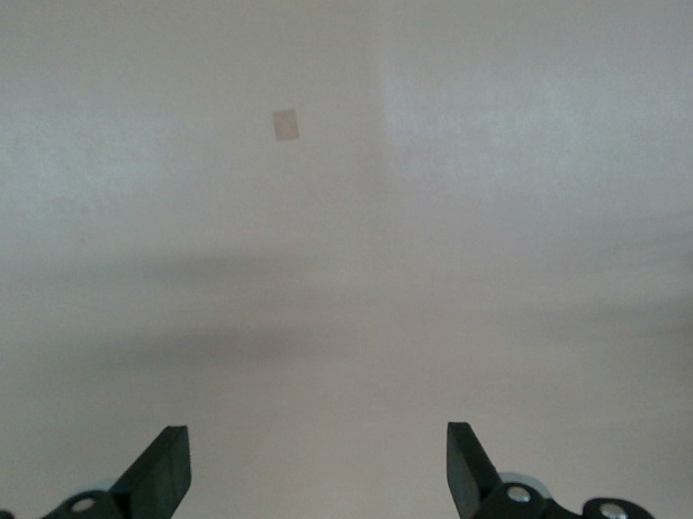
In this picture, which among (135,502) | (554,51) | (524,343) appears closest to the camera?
(135,502)

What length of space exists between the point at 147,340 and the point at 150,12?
339mm

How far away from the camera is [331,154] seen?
0.450m

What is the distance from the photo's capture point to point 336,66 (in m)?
0.437

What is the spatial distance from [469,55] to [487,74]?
0.085ft

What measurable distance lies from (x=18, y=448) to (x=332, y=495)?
37.2cm

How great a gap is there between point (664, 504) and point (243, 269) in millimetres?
559

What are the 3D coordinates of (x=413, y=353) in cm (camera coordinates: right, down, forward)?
(7.4, 10.4, 48.0)

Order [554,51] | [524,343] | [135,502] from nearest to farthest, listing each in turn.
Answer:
[135,502]
[554,51]
[524,343]

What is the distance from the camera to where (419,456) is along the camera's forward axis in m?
0.498

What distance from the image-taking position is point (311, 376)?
0.486 meters

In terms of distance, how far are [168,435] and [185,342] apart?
0.364 m

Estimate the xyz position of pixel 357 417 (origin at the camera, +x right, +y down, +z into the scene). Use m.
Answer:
(0.012, 0.180, 0.492)

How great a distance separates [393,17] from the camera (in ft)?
1.408

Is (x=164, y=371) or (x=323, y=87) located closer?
(x=323, y=87)

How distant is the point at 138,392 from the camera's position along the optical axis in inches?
19.34

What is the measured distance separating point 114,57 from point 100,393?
0.363 m

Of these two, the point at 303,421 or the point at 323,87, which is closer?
the point at 323,87

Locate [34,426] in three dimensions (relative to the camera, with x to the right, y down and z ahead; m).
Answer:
(-0.362, 0.194, 0.499)

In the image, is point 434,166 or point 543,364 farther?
point 543,364

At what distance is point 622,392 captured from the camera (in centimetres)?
48.3

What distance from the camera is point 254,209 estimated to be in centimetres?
45.9

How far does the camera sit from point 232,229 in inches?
18.20
